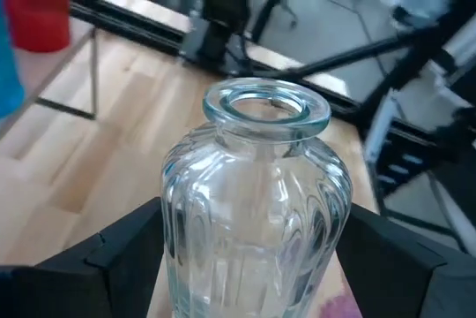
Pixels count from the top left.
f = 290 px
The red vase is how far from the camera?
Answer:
0.241m
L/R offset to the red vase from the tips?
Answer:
left 0.170m
